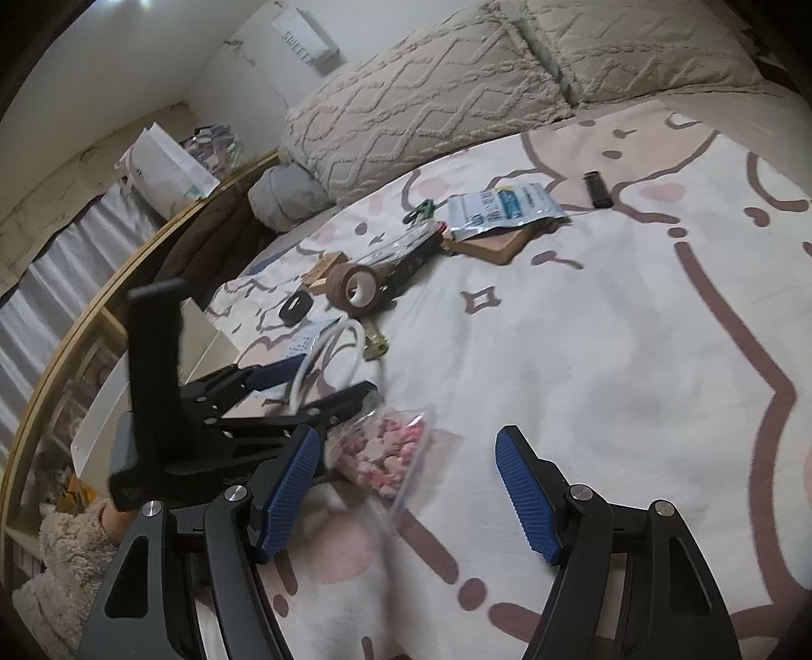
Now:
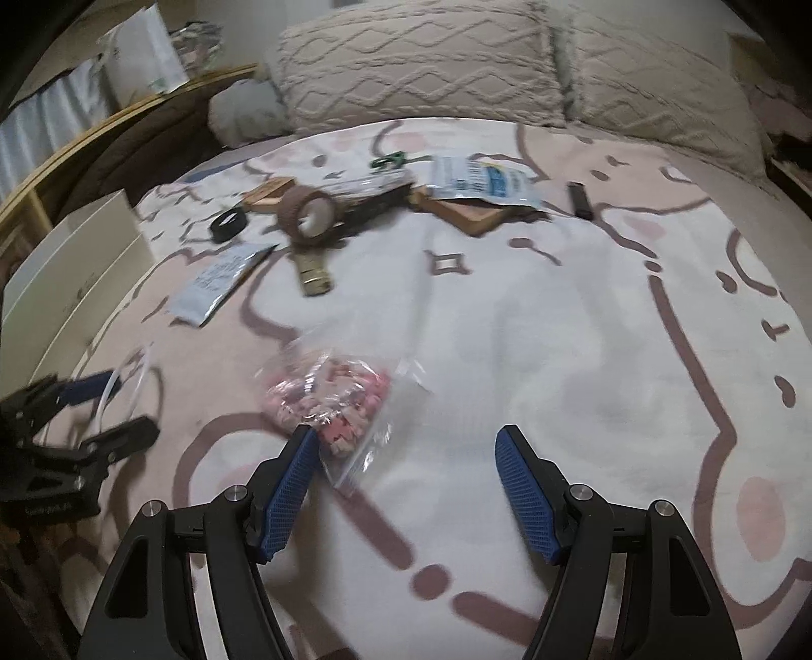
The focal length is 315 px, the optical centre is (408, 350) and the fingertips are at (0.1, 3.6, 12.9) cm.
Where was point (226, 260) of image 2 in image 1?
[297, 342]
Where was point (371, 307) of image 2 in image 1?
[419, 359]
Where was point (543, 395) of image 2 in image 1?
[573, 406]
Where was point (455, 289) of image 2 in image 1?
[488, 322]
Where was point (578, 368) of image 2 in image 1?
[608, 370]
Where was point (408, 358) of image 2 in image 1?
[451, 398]
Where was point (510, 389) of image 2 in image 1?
[541, 407]
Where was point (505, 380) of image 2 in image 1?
[536, 399]
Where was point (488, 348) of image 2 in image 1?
[521, 371]
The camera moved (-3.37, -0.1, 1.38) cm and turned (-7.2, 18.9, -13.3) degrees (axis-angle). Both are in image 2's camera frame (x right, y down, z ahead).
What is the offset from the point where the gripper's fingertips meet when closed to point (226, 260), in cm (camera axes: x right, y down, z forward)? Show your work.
In image 1: (297, 342)
Lens distortion: too large to triangulate
Depth by eye ≈ 22.2 cm
Right of the camera ≈ -15.2 cm
Down from the camera ≈ -7.5 cm
From the fingertips = (right, down, depth) − fingertips = (-15.2, -7.5, 22.2) − (0.1, 3.6, 12.9) = (-15.3, -11.1, 9.3) cm
Between the fingers? no
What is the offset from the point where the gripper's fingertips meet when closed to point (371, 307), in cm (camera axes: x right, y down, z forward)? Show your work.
In image 1: (419, 359)
Lens distortion: small
Without the rotation = (419, 359) rotated by (7.2, -18.9, 13.3) degrees = (315, 309)
Shift in x = 315 − 371 = -56 px
Pixels from centre = 315 − 408 = -93 px
Depth = (focal length × move right − pixels from centre × move ahead) / shift = (315 × (-3.37) − (-93) × 1.38) / (-56) = (-1061.55 − (-128.34)) / (-56) = -933.21 / (-56) = 16.7 cm
Right of the camera = (x − centre x) × depth / focal length = (371 − 408) × 16.7 / 315 = -2.0 cm
Down from the camera = (y − centre y) × depth / focal length = (307 − 350) × 16.7 / 315 = -2.3 cm
From the fingertips = (right, down, depth) − fingertips = (-2.0, -2.3, 16.7) − (0.1, 3.6, 12.9) = (-2.1, -5.9, 3.8) cm
Between the fingers? no
